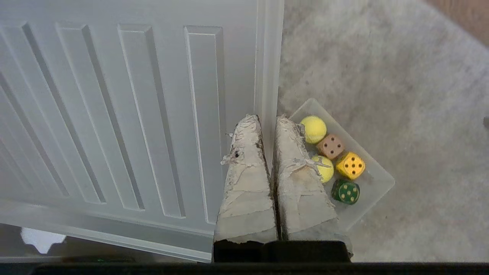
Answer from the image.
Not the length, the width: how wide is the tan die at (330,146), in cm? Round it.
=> It's about 5cm across.
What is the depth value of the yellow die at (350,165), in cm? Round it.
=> 57cm from the camera.
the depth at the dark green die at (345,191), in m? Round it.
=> It's roughly 0.56m from the lens.
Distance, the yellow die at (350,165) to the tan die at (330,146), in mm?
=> That's roughly 63mm.
